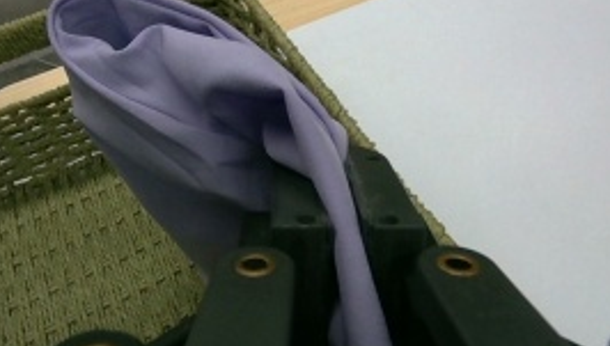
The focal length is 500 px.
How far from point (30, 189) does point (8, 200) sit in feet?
0.053

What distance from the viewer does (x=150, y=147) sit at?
0.110 m

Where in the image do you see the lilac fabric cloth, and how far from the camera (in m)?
[200,118], 0.106 m

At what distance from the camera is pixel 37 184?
32.7 centimetres

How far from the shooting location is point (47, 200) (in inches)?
12.66

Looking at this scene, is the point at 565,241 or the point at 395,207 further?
the point at 565,241

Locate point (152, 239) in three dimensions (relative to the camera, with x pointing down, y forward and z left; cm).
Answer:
(4.0, 30.1, 9.3)

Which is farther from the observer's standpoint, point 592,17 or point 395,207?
point 592,17

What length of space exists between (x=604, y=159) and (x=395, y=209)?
0.301 meters

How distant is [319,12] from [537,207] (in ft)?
0.914

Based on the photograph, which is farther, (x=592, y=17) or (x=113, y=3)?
(x=592, y=17)

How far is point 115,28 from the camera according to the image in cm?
13.2

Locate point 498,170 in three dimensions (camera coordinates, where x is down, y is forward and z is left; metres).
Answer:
(-0.002, 0.328, -0.125)

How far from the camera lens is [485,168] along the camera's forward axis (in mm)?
329

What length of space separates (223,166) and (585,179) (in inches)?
11.34

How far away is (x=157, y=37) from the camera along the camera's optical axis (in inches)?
4.37

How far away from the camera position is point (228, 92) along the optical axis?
0.099m

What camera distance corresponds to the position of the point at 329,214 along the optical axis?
3.40 inches
